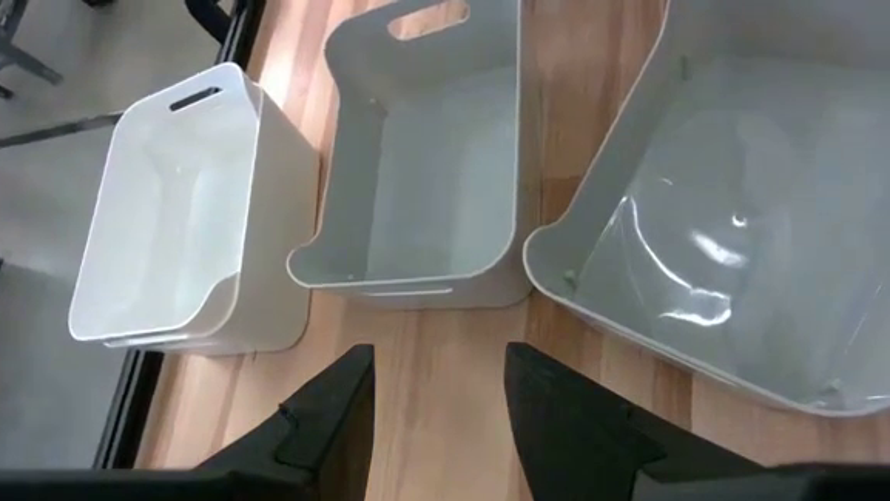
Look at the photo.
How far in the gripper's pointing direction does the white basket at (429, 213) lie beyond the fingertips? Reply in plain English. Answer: Only counting the approach direction, the white basket at (429, 213) is forward of the fingertip plane by 25.8 centimetres.
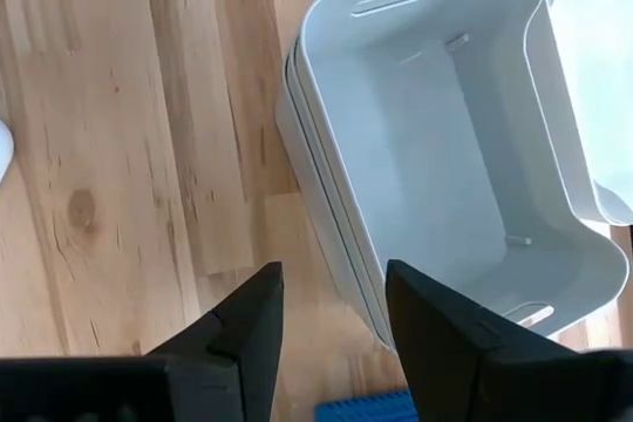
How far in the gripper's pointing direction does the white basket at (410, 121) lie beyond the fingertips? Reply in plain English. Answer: Only counting the approach direction, the white basket at (410, 121) is forward of the fingertip plane by 22.2 centimetres.
